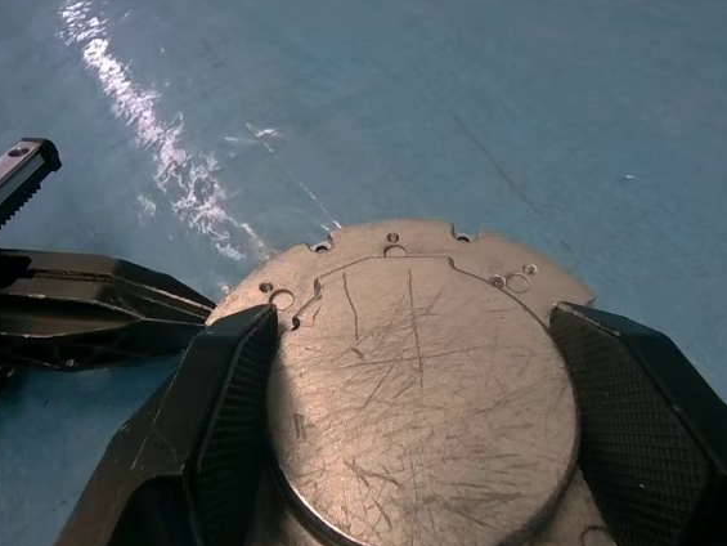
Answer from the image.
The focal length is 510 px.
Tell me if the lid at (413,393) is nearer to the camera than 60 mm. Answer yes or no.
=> No
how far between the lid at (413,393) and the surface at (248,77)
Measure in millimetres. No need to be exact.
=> About 201 mm
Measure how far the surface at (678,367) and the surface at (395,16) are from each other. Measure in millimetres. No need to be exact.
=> About 224 mm
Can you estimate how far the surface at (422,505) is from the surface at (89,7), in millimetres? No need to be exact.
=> About 370 mm
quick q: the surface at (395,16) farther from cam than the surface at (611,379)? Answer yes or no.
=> Yes
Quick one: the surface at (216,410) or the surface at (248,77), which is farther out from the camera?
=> The surface at (248,77)
